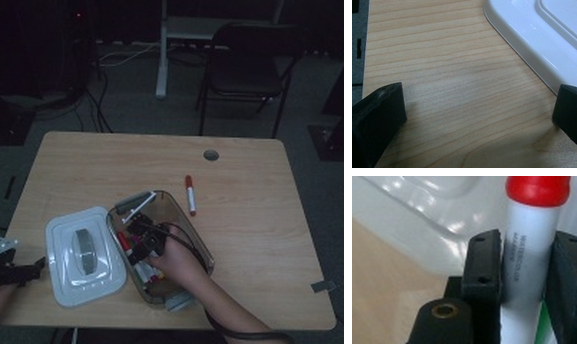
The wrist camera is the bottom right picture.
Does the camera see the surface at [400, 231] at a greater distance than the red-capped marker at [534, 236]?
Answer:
Yep.
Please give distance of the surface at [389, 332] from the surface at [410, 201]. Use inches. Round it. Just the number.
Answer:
3
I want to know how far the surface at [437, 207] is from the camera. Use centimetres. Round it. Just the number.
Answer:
18
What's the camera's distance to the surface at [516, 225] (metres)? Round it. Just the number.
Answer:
0.09
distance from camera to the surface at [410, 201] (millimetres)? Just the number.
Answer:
191
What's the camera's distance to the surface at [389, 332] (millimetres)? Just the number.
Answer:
201
